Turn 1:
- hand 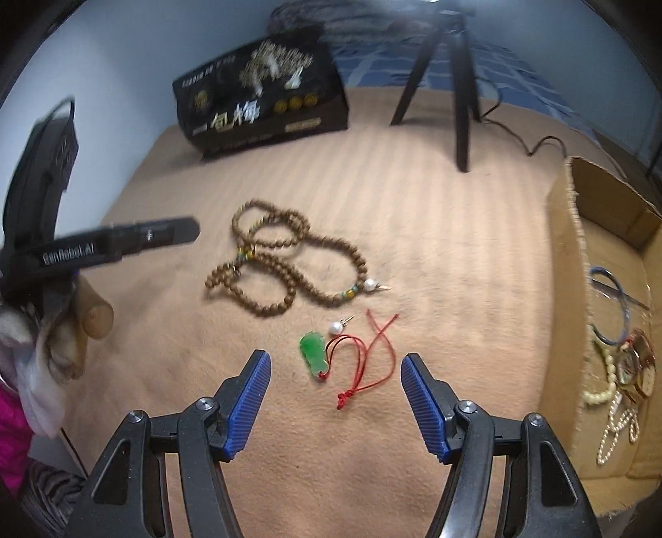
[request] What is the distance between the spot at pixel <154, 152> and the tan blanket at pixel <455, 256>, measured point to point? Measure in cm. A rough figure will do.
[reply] about 67 cm
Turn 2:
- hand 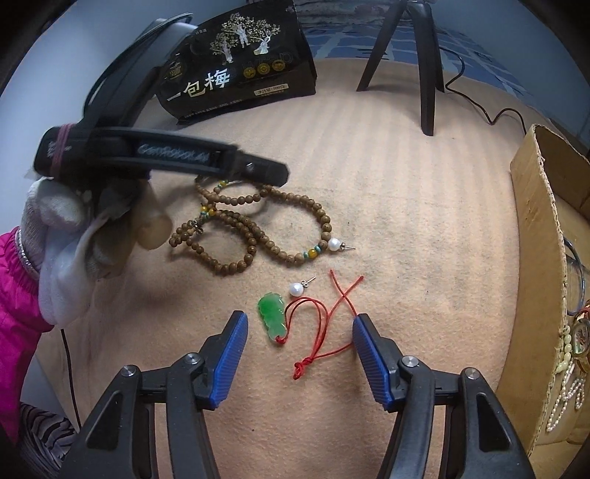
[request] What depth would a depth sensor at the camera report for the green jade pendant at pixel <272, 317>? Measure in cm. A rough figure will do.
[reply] about 14 cm
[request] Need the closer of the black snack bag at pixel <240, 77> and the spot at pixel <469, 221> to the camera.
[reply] the spot at pixel <469, 221>
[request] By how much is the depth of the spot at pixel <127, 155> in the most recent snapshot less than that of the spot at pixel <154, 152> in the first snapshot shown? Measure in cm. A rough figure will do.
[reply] 37 cm
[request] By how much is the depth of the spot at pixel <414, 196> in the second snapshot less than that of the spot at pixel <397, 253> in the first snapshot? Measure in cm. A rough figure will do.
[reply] 4 cm
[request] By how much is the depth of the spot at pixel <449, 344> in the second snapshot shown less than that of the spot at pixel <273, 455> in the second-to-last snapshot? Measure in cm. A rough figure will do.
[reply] 4 cm
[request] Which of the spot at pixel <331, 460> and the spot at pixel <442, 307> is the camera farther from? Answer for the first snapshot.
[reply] the spot at pixel <442, 307>
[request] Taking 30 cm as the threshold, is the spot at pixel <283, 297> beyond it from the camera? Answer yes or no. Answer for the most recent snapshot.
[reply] no
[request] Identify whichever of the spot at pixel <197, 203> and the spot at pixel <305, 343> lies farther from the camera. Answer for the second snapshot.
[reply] the spot at pixel <197, 203>
